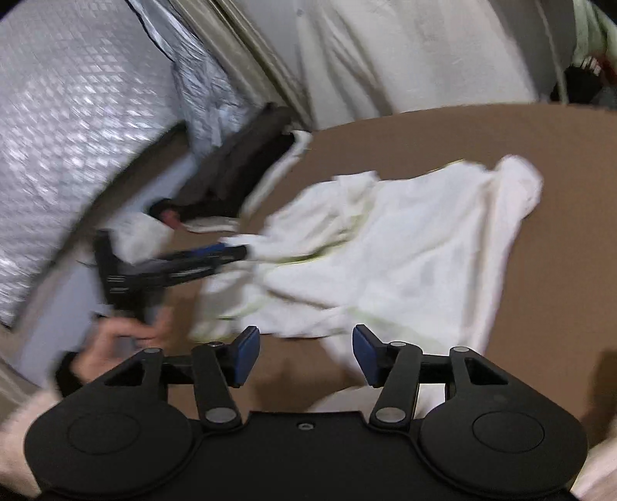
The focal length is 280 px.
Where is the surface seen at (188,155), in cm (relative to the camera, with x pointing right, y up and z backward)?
(-55.8, 53.8, -126.5)

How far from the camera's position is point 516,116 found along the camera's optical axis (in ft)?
1.396

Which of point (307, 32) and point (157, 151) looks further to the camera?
point (157, 151)

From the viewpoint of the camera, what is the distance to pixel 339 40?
0.736 metres

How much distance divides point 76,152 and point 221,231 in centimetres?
77.5

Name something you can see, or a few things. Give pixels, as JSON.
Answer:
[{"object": "silver quilted panel", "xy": [66, 127]}]

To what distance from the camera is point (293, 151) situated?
785 mm

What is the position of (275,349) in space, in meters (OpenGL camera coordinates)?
(-0.031, -0.113, -0.354)

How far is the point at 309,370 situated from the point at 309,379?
0.012 meters

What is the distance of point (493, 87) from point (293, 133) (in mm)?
645

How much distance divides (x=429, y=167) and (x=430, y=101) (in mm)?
438

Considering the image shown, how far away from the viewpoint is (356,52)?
0.732 m

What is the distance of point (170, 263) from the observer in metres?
0.312

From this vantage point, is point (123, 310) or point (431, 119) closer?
point (123, 310)

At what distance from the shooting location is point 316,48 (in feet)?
2.808

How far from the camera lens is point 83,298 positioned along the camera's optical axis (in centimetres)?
109.6

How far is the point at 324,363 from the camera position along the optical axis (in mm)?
307

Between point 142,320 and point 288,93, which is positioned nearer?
point 142,320
